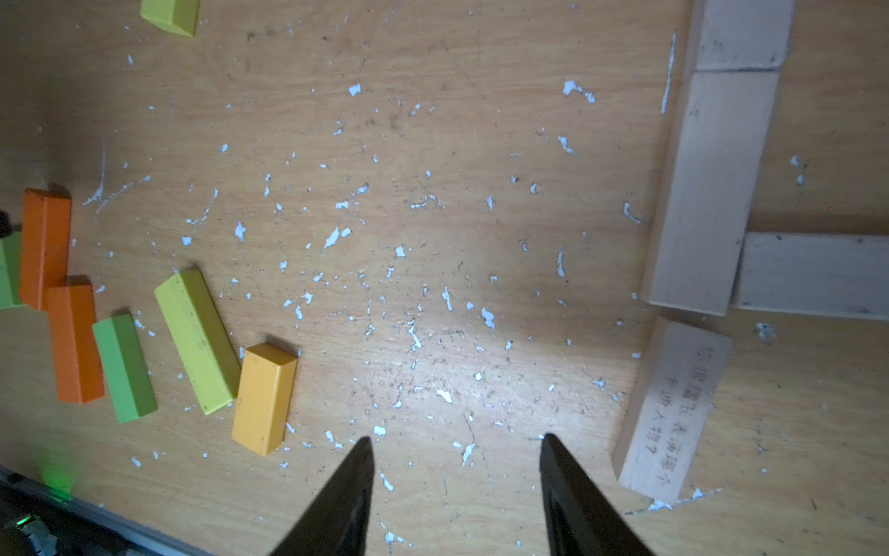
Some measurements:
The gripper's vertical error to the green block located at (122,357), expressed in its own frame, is 6.6 centimetres down.
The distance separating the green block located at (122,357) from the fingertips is 27.9 centimetres.
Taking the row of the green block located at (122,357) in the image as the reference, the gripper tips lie below it.
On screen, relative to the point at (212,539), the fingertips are higher.
